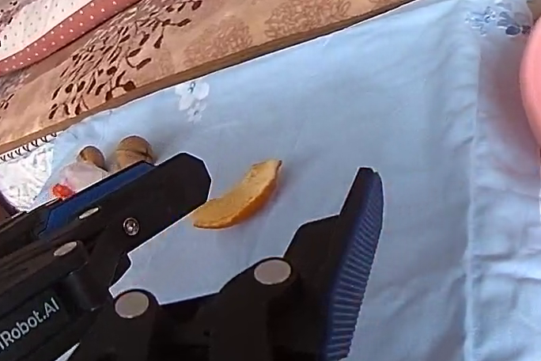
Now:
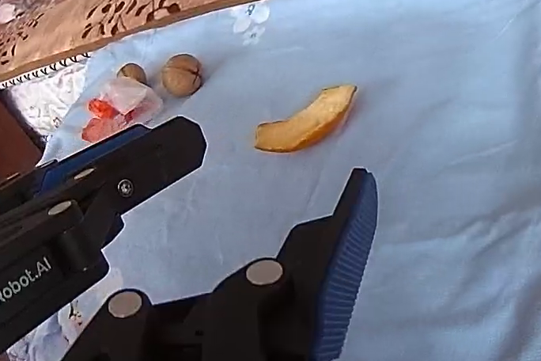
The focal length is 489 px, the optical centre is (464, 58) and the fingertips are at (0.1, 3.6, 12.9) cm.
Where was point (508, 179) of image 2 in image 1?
[416, 243]
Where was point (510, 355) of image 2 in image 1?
out of view
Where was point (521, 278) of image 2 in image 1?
[427, 339]
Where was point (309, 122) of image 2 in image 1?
[241, 198]
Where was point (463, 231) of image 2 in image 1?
[376, 296]
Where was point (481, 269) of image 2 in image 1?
[392, 332]
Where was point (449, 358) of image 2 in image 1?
out of view
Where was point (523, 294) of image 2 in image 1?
[428, 355]
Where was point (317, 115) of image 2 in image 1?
[248, 190]
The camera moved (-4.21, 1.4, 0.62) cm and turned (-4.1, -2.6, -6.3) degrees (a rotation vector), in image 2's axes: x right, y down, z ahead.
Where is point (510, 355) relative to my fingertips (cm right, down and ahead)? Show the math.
Match in image 1: out of view, so can't triangulate
Estimated depth: about 15.5 cm
Right of the camera: about 1.7 cm
Down from the camera: about 10.9 cm
Offset = (right, down, depth) - fingertips = (1.7, 10.9, 15.5) - (0.1, 3.6, 12.9) = (1.6, 7.3, 2.6) cm
Is that point where the fingertips would close? no
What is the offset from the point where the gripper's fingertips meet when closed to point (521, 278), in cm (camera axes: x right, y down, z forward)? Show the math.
Match in image 1: (427, 339)
Lens distortion: too large to triangulate
Estimated depth: about 17.9 cm
Right of the camera: about 2.2 cm
Down from the camera: about 8.7 cm
Offset = (right, down, depth) - fingertips = (2.2, 8.7, 17.9) - (0.1, 3.6, 12.9) = (2.1, 5.1, 5.0) cm
Is that point where the fingertips would close? no
